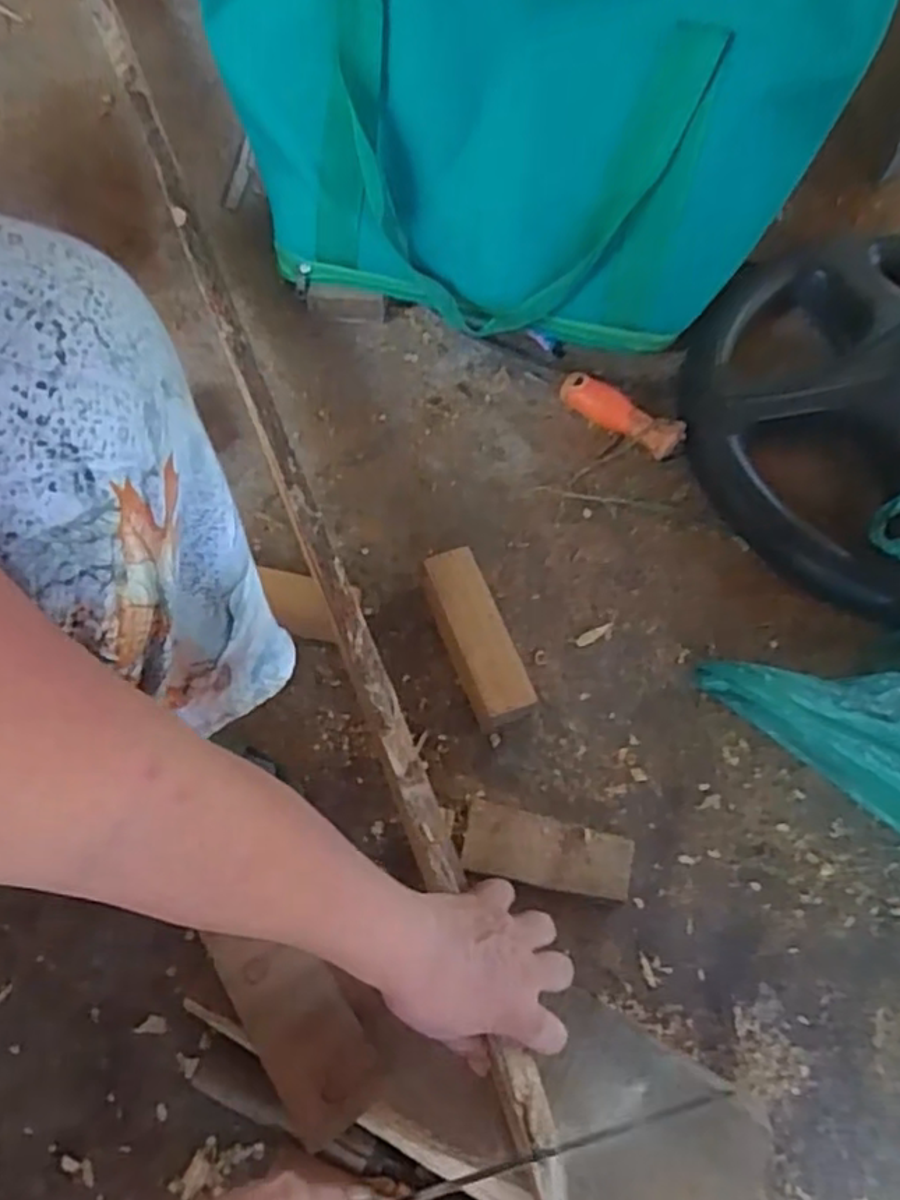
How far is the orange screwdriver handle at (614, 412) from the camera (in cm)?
69.6
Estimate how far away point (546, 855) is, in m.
0.565
